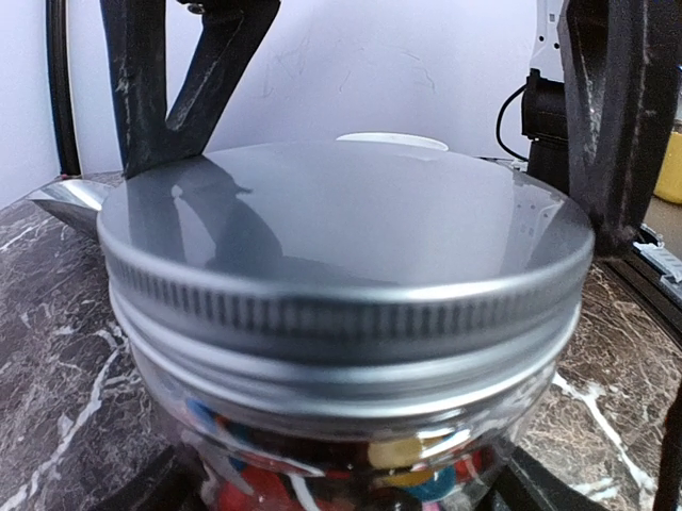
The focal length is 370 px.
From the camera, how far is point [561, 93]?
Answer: It's about 11.8 in away.
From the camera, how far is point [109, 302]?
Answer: It's about 7.9 in away.
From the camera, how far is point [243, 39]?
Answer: It's about 3.6 in away.
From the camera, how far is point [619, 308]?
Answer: It's about 7.8 in away.
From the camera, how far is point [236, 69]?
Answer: It's about 3.6 in away.
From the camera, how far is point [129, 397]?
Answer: It's about 5.5 in away.
